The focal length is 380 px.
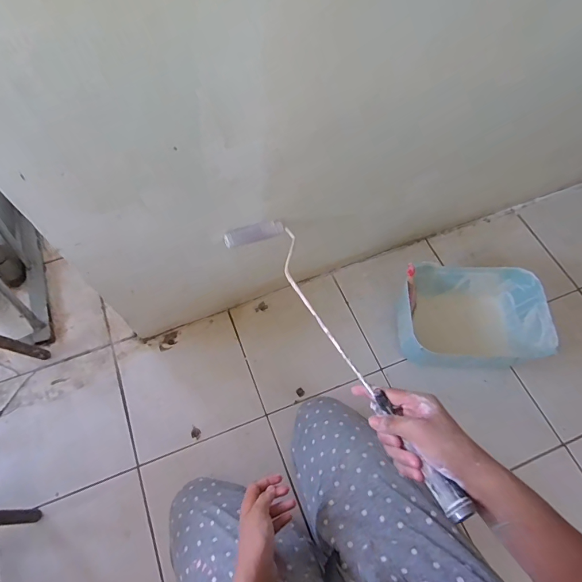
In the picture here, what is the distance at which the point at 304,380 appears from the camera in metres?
0.917

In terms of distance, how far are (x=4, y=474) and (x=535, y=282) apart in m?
1.281

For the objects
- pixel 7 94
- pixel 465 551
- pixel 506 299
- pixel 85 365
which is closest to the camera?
pixel 7 94

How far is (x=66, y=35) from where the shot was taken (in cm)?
33.5

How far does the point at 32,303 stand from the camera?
0.957 meters

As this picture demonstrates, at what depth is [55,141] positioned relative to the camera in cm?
40.3

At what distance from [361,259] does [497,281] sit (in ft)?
1.131

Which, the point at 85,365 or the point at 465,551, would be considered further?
the point at 85,365

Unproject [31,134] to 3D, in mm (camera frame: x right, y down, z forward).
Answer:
(-278, -167, 387)

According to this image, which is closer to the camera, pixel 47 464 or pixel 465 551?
pixel 465 551

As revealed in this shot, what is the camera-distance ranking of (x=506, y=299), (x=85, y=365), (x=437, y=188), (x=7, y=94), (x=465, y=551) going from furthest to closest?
(x=437, y=188)
(x=506, y=299)
(x=85, y=365)
(x=465, y=551)
(x=7, y=94)

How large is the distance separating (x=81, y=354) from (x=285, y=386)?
519 millimetres

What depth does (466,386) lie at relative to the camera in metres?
0.946

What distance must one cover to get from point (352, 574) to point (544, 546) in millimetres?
252

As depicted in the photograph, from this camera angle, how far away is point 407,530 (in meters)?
0.522

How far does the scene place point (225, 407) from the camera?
88.8cm

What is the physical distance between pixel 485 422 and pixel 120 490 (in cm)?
84.6

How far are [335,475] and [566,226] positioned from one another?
1.090 m

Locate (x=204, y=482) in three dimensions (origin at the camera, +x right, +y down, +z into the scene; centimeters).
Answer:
(-16.9, 37.4, 72.1)

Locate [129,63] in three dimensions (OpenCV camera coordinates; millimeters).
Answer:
(-169, -237, 384)

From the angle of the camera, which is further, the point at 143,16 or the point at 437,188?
the point at 437,188

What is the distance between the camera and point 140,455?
0.823 m

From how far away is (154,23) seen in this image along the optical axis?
0.367 m
